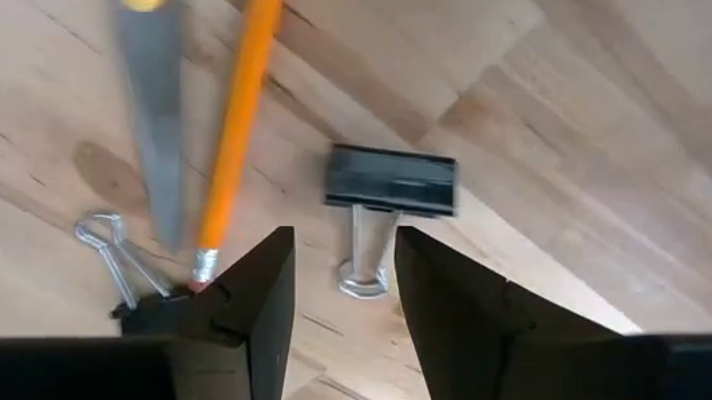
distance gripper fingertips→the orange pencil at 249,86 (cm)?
4.7 cm
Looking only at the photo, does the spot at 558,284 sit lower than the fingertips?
yes
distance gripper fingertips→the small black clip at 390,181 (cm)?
2.0 cm
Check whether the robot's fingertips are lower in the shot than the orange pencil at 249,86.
yes
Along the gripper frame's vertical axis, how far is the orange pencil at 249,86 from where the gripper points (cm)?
3.7 cm up
